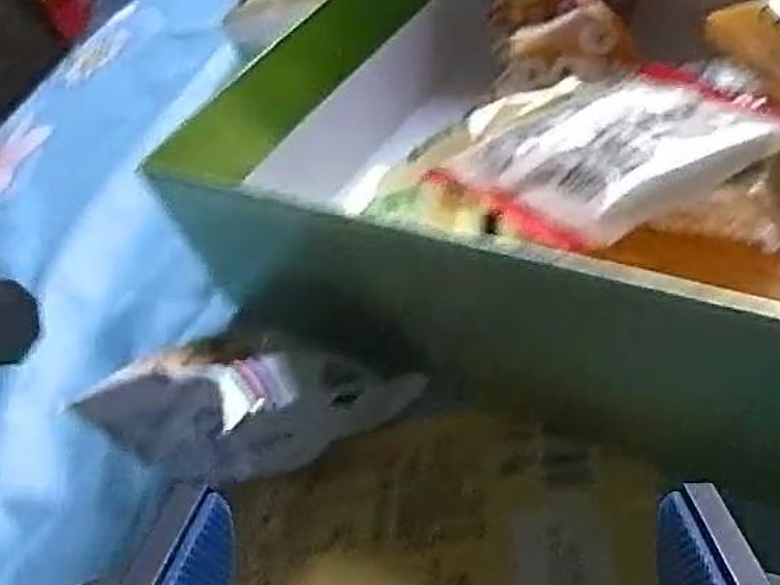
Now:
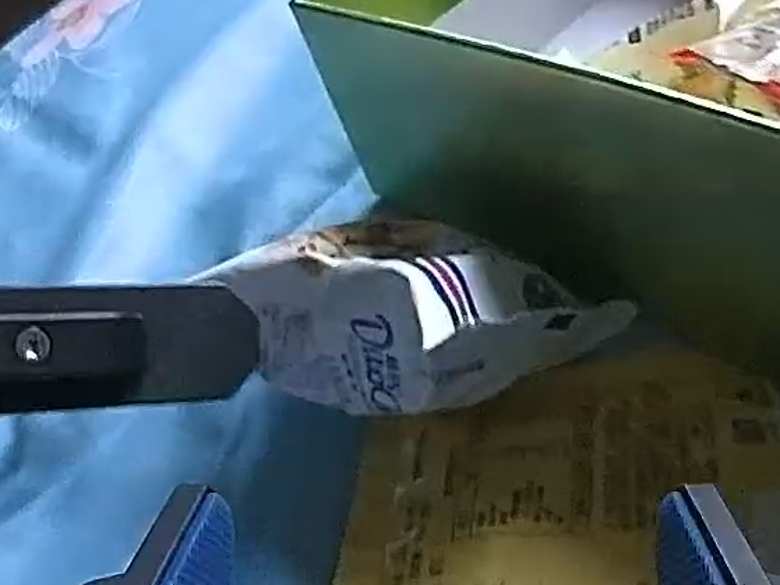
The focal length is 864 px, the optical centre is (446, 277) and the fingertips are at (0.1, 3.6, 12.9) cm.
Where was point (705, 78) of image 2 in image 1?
[453, 191]
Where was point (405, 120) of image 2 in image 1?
[238, 251]
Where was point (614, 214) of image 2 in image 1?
[405, 307]
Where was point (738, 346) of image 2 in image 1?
[510, 401]
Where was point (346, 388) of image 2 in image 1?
[202, 464]
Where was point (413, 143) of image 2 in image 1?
[252, 266]
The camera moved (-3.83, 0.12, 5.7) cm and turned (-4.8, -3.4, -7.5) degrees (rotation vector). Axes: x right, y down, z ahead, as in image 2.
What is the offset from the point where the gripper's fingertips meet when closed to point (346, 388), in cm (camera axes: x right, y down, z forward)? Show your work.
Same point in image 1: (202, 464)
Lens distortion: too large to triangulate
Depth: about 18.0 cm
Right of the camera = (x - centre x) * depth / focal length = (346 - 446) * 18.0 / 864 = -2.1 cm
Down from the camera = (y - centre y) * depth / focal length = (388 - 277) * 18.0 / 864 = 2.3 cm
Offset = (right, down, depth) - fingertips = (-2.1, 2.3, 18.0) - (0.1, 3.6, 12.9) = (-2.2, -1.3, 5.1) cm
If I closed now, would that point be between the fingertips? no
